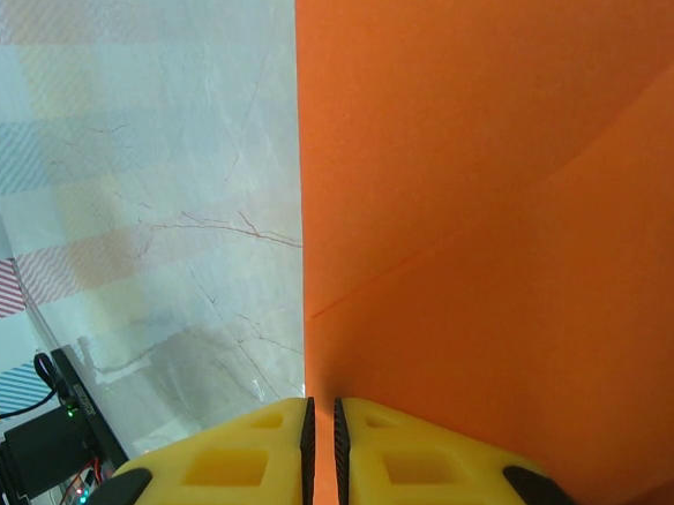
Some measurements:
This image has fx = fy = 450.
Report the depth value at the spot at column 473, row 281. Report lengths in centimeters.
6.2 cm
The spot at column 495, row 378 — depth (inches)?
2.6 in
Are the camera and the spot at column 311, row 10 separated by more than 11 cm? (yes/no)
No
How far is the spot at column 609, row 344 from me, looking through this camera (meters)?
0.053 m
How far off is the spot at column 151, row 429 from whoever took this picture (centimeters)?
24.8 cm
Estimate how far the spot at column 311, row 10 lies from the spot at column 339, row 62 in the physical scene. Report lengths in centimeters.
0.9 cm
